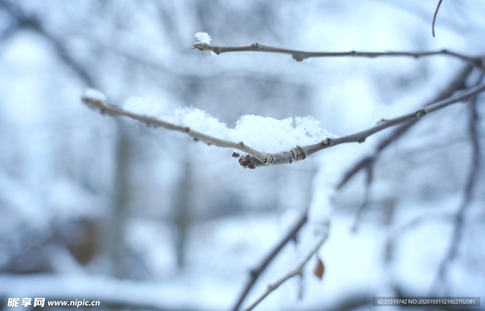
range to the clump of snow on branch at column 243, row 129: 15 centimeters
